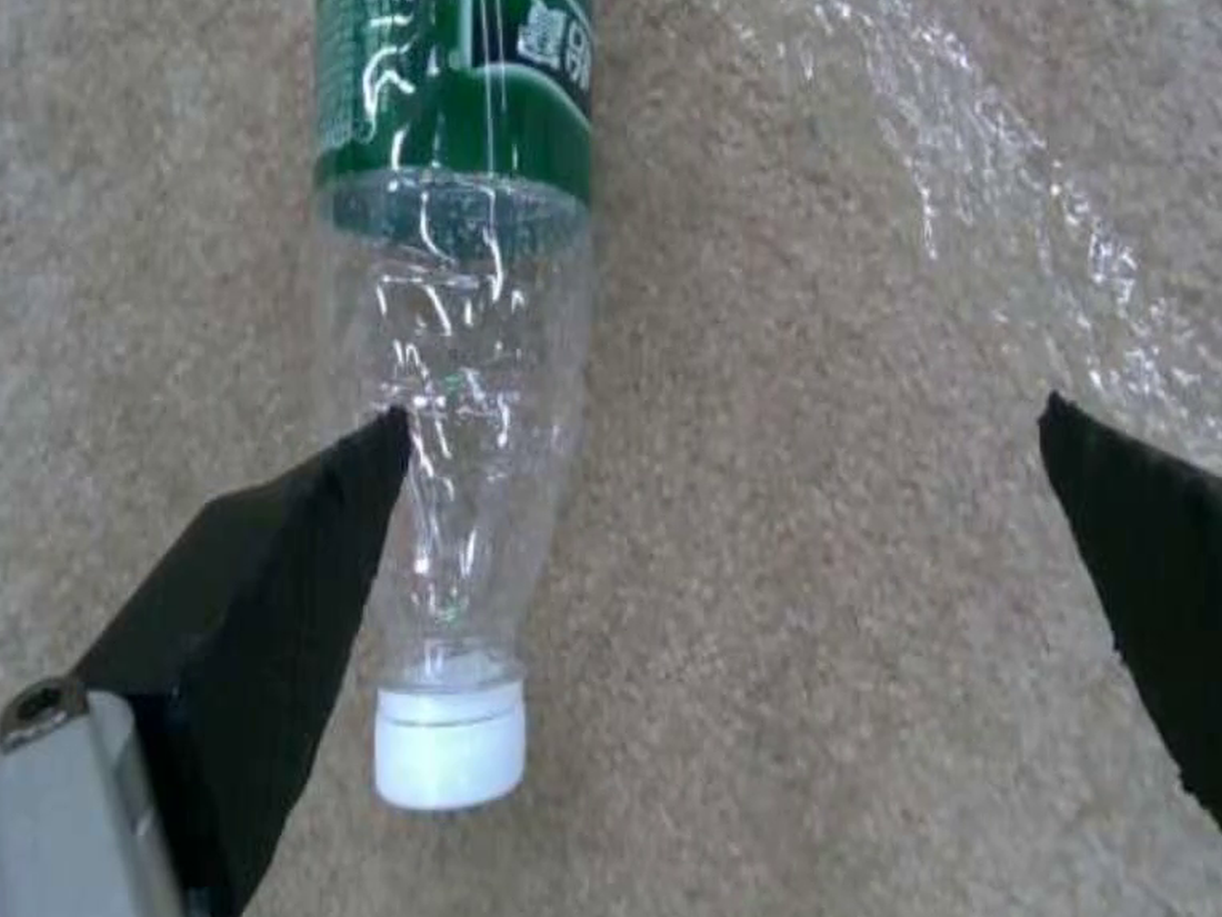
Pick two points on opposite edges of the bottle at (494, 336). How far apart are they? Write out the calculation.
Actual size ≈ 5.6 cm
Edge pixels: (319, 335), (589, 337)
Size in the image = sqrt((589 - 319)^2 + (337 - 335)^2) = 270 px
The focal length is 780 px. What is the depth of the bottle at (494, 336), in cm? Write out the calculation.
Distance from the camera = focal length * actual size / size in the image = 780 * 5.6 / 270 = 16.2 cm
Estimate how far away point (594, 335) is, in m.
0.207
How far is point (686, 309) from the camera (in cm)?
20.8
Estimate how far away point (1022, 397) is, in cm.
20.7
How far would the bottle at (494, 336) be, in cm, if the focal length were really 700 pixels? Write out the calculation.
Distance from the camera = focal length * actual size / size in the image = 700 * 5.6 / 270 = 14.5 cm
